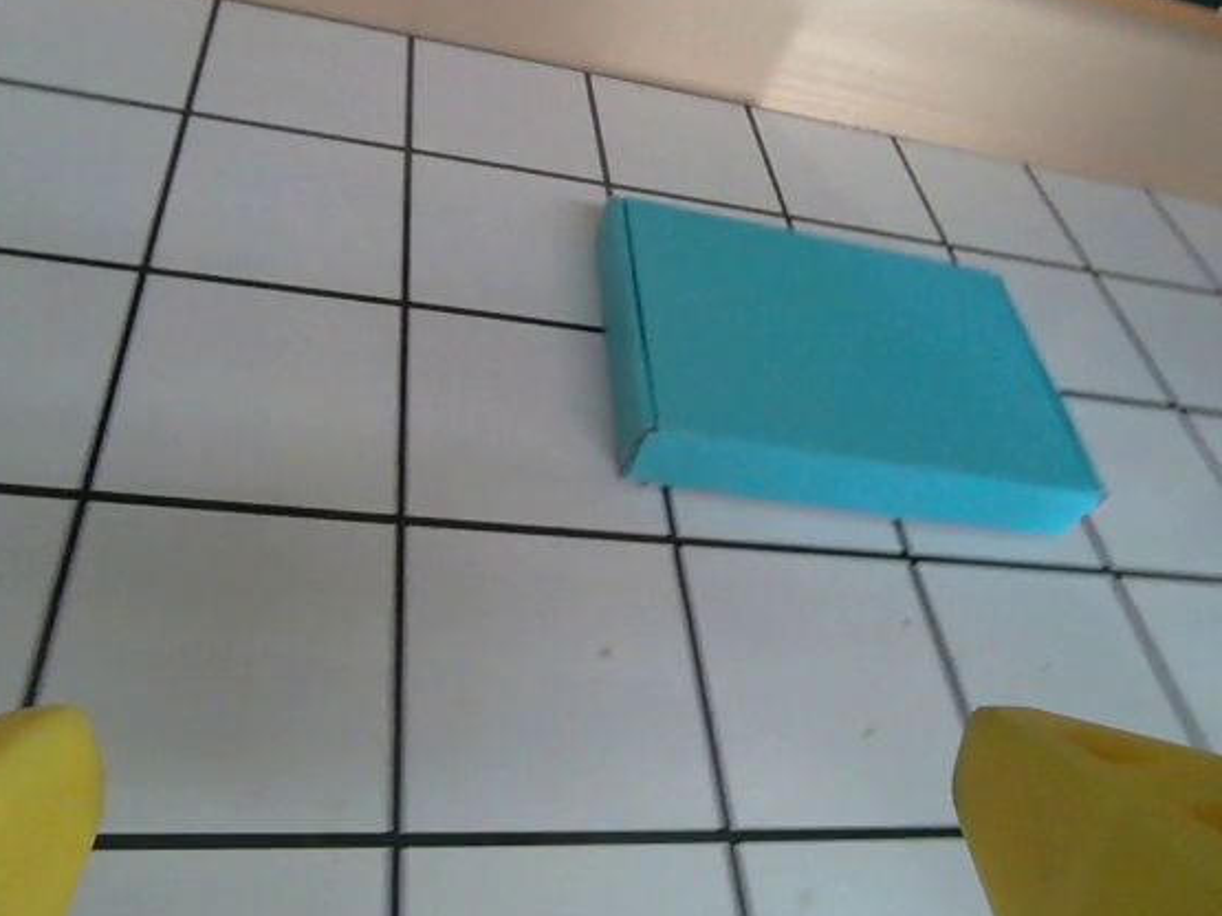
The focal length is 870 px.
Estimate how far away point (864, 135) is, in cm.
52.8
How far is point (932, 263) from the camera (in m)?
0.411
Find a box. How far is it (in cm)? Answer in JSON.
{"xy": [793, 368], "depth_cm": 34.2}
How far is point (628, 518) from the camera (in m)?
0.318
